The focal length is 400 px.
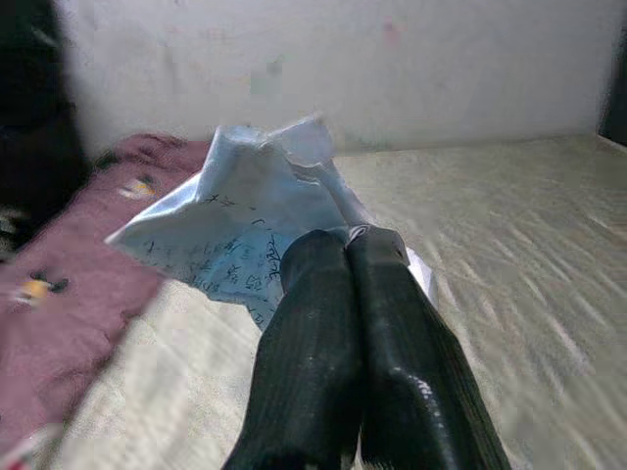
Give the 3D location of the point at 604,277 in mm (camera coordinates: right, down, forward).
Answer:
(518, 81, 705)

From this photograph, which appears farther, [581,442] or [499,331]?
[499,331]

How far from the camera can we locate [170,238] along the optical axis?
10.1 centimetres

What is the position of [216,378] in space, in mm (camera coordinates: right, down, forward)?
(-143, 216, 589)

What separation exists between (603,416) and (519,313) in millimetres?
186

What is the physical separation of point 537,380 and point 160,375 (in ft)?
1.767

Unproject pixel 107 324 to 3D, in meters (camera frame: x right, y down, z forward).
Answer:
(-0.349, 0.157, 0.676)

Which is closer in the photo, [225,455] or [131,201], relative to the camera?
[225,455]

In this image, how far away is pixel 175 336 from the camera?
67.5cm

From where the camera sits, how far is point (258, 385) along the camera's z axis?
65 millimetres

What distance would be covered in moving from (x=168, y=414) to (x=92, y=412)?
0.114 meters

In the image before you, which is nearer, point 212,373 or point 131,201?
point 212,373

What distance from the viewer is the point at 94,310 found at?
2.341 ft

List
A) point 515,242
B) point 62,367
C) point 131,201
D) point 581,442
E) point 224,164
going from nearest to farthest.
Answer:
point 224,164 < point 581,442 < point 62,367 < point 515,242 < point 131,201

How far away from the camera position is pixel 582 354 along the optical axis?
0.565 metres

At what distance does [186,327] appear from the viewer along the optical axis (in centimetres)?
69.1

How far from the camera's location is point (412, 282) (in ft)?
0.246

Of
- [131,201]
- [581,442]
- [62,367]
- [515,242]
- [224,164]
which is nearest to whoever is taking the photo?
[224,164]

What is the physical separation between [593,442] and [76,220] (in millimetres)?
1124

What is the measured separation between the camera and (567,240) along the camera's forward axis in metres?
0.812

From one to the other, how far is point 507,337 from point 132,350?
59.7 cm

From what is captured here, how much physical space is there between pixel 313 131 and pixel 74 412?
0.623 meters

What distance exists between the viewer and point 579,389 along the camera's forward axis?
519mm
